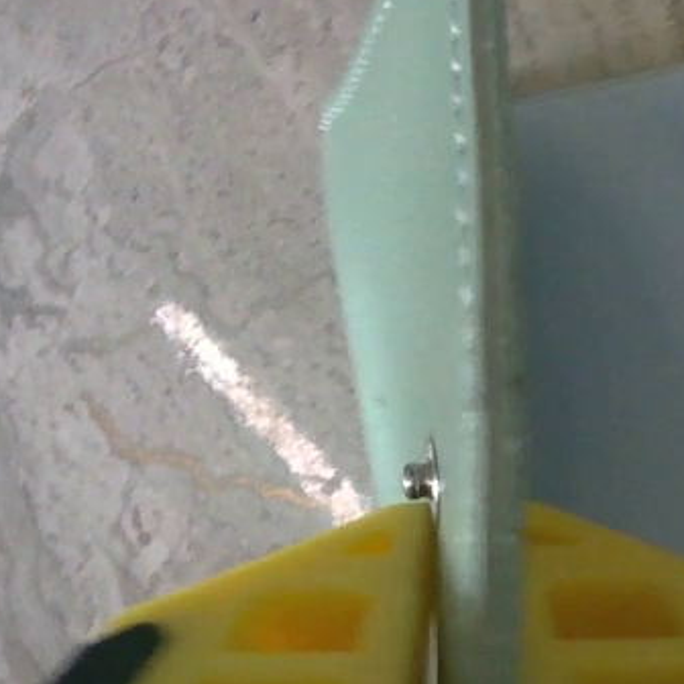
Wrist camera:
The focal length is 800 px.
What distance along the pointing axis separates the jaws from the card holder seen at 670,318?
about 3.6 cm
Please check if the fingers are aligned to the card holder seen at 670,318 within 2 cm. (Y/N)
N
